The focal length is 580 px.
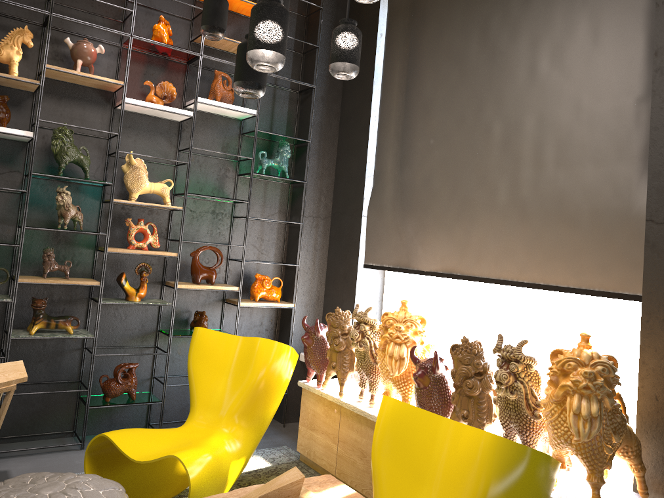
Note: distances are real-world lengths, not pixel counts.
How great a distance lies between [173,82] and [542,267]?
2923mm

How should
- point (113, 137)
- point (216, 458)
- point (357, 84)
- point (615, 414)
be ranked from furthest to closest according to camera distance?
point (357, 84) > point (113, 137) > point (216, 458) > point (615, 414)

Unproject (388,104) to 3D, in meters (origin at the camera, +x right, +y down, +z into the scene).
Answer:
(0.43, -1.11, 4.40)

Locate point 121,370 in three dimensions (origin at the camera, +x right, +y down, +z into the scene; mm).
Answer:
(-1425, 816, 3992)

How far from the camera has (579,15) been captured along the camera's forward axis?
121 inches

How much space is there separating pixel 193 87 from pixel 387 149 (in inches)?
61.4

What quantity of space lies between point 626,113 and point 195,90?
3.00 meters

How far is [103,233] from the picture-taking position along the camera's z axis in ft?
12.5

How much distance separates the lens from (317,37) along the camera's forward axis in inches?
188

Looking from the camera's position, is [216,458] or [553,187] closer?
[216,458]

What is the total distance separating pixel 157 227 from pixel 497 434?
106 inches

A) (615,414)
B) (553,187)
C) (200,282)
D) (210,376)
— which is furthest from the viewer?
(200,282)

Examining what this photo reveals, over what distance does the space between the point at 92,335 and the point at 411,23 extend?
314cm

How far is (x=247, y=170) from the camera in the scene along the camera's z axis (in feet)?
15.3

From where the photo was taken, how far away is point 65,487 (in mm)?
2405

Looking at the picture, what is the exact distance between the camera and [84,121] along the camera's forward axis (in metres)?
3.96

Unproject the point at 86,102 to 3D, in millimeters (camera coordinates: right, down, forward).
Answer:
(-1699, -1014, 3959)

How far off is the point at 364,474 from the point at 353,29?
2413 millimetres

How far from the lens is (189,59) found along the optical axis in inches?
168

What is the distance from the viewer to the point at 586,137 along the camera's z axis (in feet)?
9.89

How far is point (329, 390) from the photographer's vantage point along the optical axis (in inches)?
148

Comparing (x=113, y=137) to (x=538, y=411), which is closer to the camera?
(x=538, y=411)
